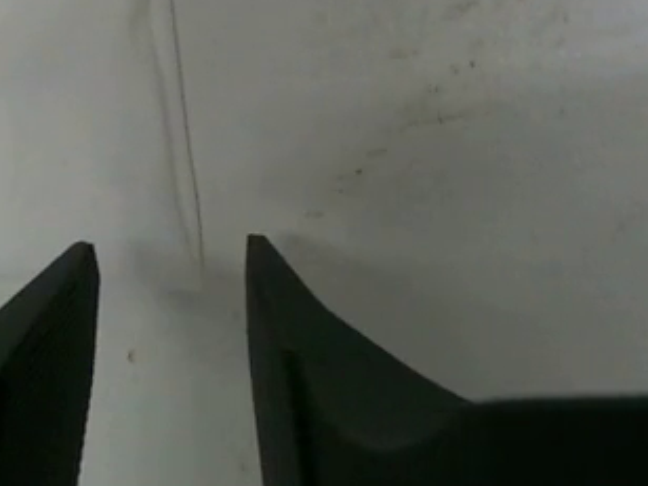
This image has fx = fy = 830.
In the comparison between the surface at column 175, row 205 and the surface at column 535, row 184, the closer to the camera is the surface at column 535, row 184.
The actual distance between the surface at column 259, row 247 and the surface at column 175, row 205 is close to 35 mm.
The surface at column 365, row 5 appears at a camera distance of 144 mm.
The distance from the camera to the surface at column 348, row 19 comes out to 146 mm.
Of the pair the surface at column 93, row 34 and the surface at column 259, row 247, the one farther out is the surface at column 93, row 34.
